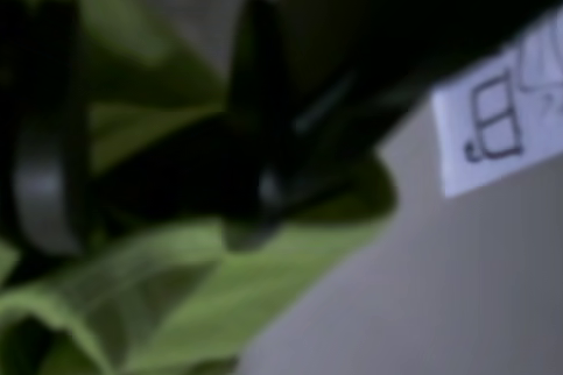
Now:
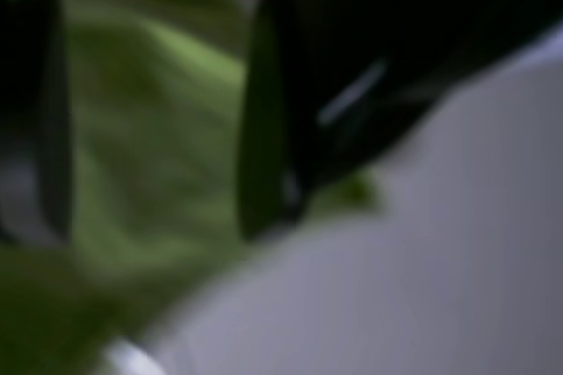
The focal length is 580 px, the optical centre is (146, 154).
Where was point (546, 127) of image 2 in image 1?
[533, 233]
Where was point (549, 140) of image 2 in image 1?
[538, 245]
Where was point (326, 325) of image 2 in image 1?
out of view
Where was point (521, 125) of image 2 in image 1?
[513, 234]
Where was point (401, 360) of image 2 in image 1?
out of view
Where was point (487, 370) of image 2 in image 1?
out of view
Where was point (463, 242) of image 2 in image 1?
[484, 362]
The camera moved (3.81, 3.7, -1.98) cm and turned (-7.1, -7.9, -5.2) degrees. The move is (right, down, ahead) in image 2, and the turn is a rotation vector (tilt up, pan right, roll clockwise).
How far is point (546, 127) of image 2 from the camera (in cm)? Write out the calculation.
Same point in image 1: (533, 233)
Lens distortion: too large to triangulate
Depth by eye ≈ 31.4 cm
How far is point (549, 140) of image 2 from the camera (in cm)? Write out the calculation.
Same point in image 1: (538, 245)
Lens distortion: too large to triangulate
Depth by eye ≈ 31.6 cm
